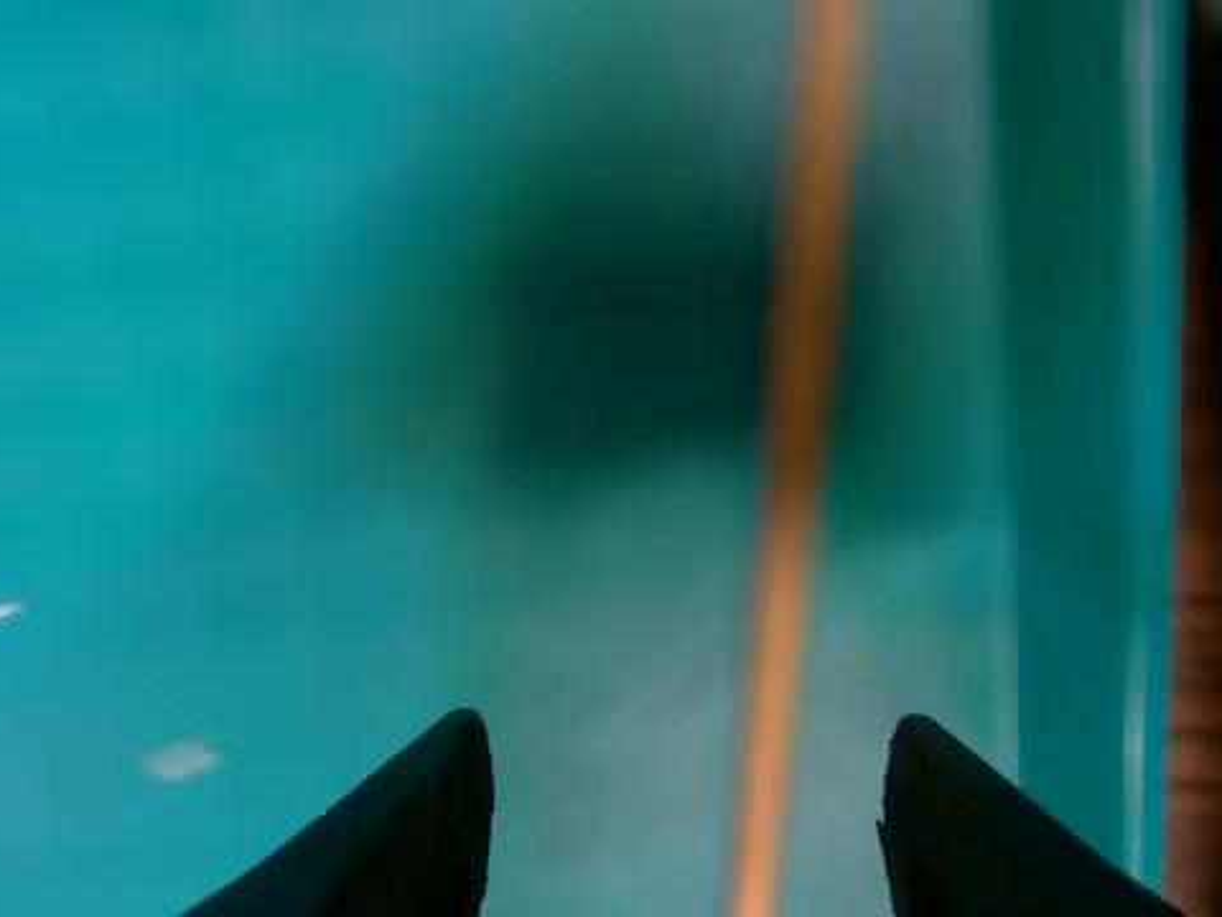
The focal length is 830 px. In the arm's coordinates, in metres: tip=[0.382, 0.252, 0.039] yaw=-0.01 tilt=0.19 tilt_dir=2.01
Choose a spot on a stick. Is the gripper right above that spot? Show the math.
Stick: pixel (790, 459)
Spot straight below the gripper: (705, 613)
Error right in the image ≈ 0.013 m
Error up in the image ≈ 0.026 m
Image right, in the arm's axes = (cos(yaw), sin(yaw)) = (cos(-0.01), sin(-0.01)) = (1.000, -0.010)
Image up, in the arm's axes = (-sin(yaw), cos(yaw)) = (0.010, 1.000)
Move = error right × image right + error up × image up = 0.013 × (1.000, -0.010) + 0.026 × (0.010, 1.000) = (0.013, 0.026) m
Goal = tip + move = (0.382, 0.252) + (0.013, 0.026) = (0.395, 0.278) m
Length of the move = √(0.013² + 0.026²) = 0.029 m
Lined up (within 0.02 m)? 0.029 ≥ 0.02, so no
